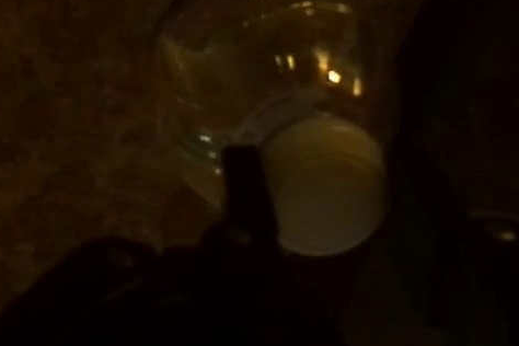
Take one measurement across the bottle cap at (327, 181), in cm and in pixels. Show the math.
True size ≈ 2.9 cm
Opposite edges: (313, 117), (343, 251)
Apparent size = √((343 - 313)² + (251 - 117)²) = 137 px
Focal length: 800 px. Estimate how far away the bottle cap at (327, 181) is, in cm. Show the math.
Depth = focal length · true size / apparent size = 800 · 2.9 / 137 = 16.9 cm
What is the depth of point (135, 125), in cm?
38.3
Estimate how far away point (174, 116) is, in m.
0.204
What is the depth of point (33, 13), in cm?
35.0
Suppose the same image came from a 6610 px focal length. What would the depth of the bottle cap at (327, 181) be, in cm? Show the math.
Depth = focal length · true size / apparent size = 6610 · 2.9 / 137 = 139.9 cm
